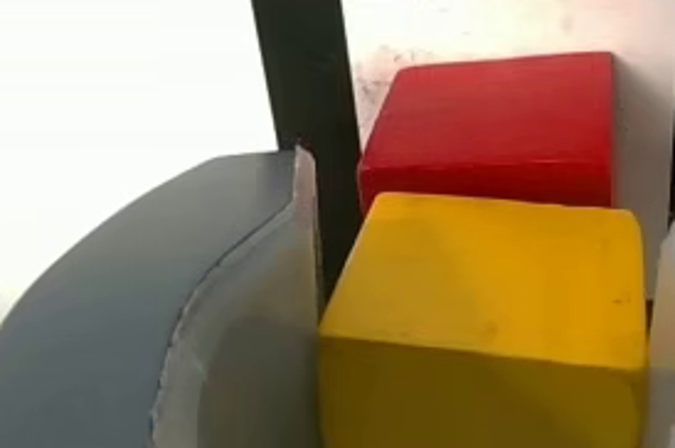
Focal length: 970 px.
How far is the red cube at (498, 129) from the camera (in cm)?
16.2
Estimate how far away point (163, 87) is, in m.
0.205
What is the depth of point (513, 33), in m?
0.180
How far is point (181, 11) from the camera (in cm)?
19.4
